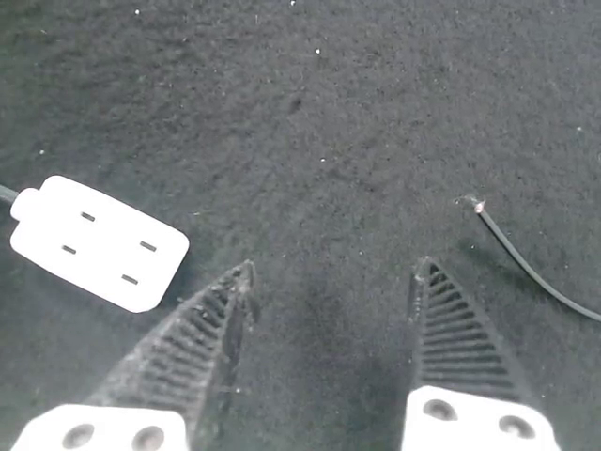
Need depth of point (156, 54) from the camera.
6.5 in.
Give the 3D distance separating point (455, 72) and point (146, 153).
5.2 in.
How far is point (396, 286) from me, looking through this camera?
6.6 in.
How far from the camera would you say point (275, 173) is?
6.6 in.
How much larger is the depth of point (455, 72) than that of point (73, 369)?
1.4 in.
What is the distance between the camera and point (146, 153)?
6.3 in.
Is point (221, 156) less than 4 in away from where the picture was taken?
No.
